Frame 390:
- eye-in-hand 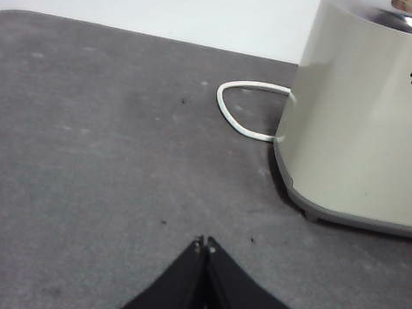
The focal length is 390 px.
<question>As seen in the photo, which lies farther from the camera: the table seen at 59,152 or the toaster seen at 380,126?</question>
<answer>table</answer>
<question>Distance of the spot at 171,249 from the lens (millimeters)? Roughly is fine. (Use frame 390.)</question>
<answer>292</answer>
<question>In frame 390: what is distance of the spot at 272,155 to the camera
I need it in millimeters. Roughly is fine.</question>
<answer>443</answer>
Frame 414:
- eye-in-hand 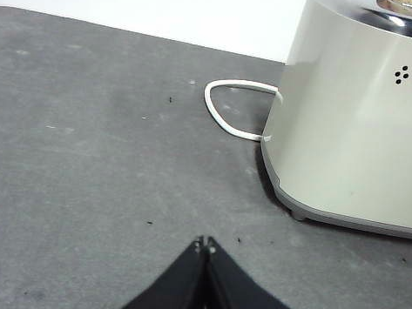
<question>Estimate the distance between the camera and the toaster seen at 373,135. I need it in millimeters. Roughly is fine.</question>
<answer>293</answer>
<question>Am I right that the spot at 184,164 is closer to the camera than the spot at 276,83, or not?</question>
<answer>Yes.</answer>
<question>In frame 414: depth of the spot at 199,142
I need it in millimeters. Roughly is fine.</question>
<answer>440</answer>
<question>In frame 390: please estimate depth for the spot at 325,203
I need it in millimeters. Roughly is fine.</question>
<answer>333</answer>
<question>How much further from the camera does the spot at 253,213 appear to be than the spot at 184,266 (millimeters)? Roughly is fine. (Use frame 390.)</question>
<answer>241</answer>
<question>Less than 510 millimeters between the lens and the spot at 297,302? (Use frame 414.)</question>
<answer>Yes.</answer>
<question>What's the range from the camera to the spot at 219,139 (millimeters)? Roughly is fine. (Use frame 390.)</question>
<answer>452</answer>
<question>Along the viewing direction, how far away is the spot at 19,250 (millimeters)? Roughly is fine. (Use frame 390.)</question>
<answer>267</answer>
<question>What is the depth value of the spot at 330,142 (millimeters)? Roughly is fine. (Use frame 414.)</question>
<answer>305</answer>
